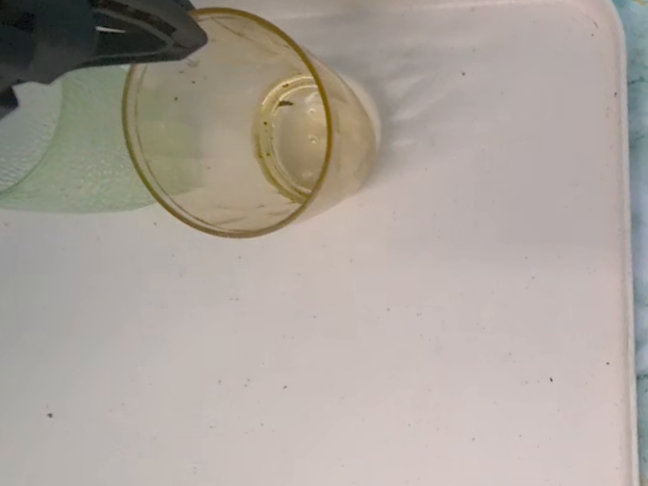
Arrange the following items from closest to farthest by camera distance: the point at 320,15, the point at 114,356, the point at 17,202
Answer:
the point at 17,202, the point at 320,15, the point at 114,356

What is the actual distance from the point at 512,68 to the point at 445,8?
43 millimetres

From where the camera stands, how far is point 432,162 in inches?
12.39

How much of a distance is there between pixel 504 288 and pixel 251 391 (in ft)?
0.427

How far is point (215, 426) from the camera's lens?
34.8 cm

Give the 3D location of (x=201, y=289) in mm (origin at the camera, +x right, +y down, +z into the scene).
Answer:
(-52, 22, 359)

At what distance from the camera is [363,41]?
33.7 cm

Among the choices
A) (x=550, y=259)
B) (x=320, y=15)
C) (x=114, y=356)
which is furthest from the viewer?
(x=114, y=356)

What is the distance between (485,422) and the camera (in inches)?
11.35

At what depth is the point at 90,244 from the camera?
0.388 m

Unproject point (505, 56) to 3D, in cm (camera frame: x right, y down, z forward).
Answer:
(8.4, -8.3, 30.5)

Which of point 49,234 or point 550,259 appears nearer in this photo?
point 550,259

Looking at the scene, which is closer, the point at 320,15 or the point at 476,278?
the point at 476,278

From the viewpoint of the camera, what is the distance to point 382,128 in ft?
1.075

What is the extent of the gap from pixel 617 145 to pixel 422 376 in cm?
13.5

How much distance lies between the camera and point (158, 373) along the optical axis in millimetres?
364

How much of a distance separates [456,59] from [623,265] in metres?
0.122

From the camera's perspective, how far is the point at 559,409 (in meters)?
0.273

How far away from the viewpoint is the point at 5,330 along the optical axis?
15.84 inches

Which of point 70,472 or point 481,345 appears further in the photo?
point 70,472

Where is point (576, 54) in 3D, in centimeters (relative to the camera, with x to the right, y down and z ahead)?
(11.4, -8.4, 29.0)

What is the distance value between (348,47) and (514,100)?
8.5cm

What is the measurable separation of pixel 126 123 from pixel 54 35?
90 mm
